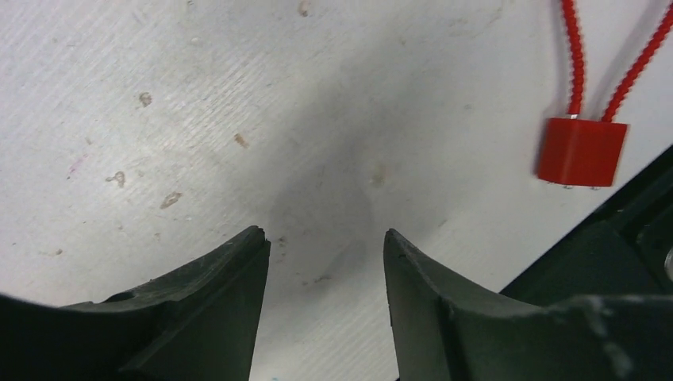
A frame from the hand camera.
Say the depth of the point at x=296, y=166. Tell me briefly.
6.3 inches, roughly.
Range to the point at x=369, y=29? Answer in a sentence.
The point at x=369, y=29 sits about 5.9 inches away.
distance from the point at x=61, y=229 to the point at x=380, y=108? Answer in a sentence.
That's roughly 6.1 inches.
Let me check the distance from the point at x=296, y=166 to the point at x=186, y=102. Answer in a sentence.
It comes to 2.2 inches.
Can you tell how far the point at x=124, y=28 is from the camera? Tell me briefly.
Around 5.4 inches.
